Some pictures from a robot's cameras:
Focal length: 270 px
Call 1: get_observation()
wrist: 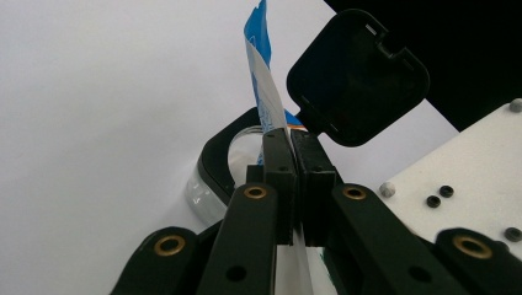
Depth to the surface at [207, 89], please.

Looks like 11.2 inches.

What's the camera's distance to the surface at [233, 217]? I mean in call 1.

2.6 inches or so.

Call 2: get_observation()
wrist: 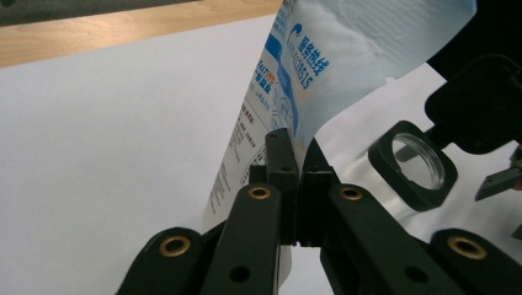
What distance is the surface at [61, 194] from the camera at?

Close to 8.0 inches.

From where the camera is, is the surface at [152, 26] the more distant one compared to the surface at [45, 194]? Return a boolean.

true

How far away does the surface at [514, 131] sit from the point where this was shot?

Estimated at 8.9 inches.

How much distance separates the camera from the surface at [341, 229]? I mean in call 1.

The camera is 2.6 inches from the surface at [341, 229].

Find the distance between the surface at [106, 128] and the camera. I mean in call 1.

The surface at [106, 128] sits about 8.9 inches away.

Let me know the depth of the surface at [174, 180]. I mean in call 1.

It's 9.0 inches away.

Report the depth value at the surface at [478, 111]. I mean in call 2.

It's about 9.3 inches away.

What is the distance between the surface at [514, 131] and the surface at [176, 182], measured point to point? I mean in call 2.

That's roughly 11.6 inches.

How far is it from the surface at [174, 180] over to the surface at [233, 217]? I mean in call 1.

7.0 inches or so.

